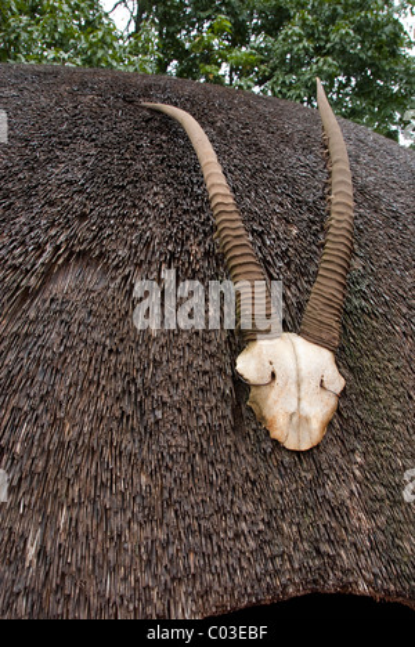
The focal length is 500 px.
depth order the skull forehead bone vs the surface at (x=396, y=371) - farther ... the surface at (x=396, y=371)
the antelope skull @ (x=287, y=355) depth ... 0.922 m
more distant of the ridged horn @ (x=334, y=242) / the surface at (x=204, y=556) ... the ridged horn @ (x=334, y=242)
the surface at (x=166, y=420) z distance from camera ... 0.891 m
